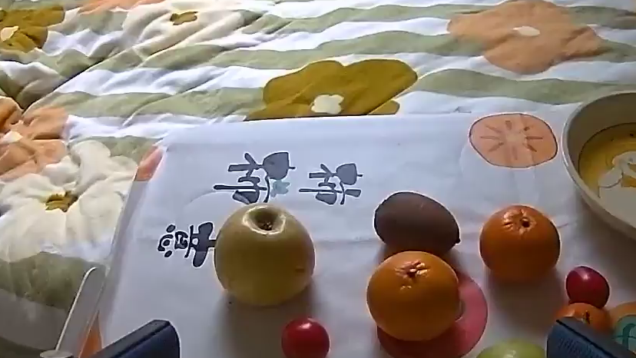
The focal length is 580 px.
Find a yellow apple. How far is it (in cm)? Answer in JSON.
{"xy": [264, 254], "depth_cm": 38.6}
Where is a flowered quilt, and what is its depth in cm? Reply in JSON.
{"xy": [341, 31], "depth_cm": 108.7}
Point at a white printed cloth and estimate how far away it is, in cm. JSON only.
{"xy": [341, 170], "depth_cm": 51.8}
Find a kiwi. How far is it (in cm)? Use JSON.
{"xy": [416, 221], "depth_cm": 42.4}
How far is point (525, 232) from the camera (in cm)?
39.0
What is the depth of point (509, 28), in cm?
105.0
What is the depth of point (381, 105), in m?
0.90
